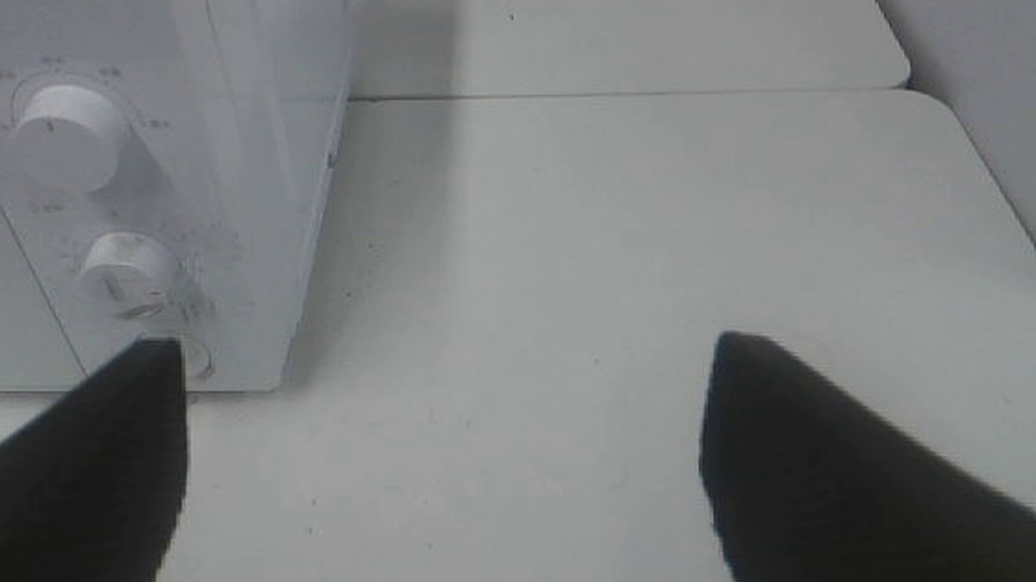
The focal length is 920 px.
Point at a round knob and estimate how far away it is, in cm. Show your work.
Pixel: (69, 138)
Endpoints: (50, 184), (91, 89)
Size in the image = sqrt((91 - 50)^2 + (184 - 89)^2) = 103 px
Real size: about 3.9 cm
Distance = focal length * real size / size in the image = 920 * 3.9 / 103 = 34.8 cm
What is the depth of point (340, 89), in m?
0.60
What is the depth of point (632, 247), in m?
0.53
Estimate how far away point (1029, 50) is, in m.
0.52
